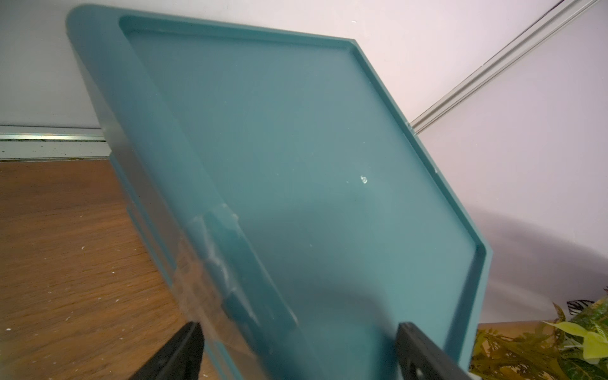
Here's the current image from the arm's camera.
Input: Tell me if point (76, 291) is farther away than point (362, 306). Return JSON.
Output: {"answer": true}
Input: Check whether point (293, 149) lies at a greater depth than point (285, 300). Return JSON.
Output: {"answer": true}
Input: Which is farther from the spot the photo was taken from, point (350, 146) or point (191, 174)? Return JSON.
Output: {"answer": "point (350, 146)"}
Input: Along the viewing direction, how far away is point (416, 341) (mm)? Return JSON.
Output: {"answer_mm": 78}
